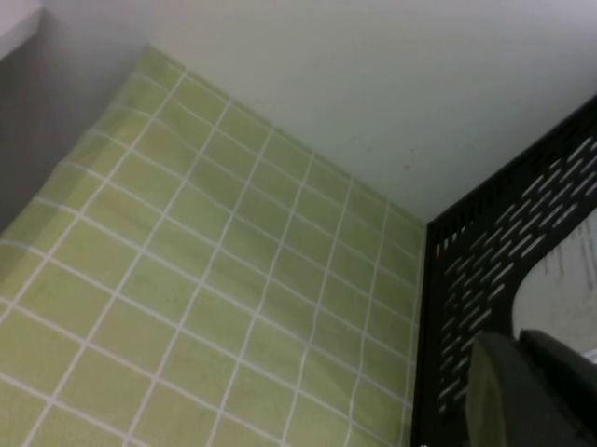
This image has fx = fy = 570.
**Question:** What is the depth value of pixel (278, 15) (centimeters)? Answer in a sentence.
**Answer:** The estimated depth of pixel (278, 15) from the camera is 50.1 cm.

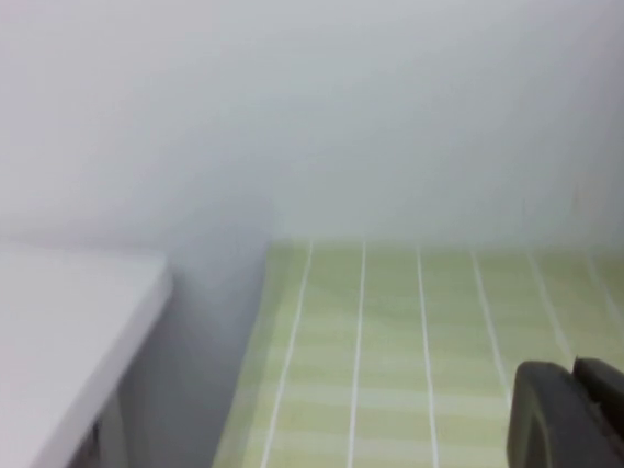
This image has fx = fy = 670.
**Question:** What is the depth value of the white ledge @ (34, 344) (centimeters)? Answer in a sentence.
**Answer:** The estimated depth of the white ledge @ (34, 344) from the camera is 48.7 cm.

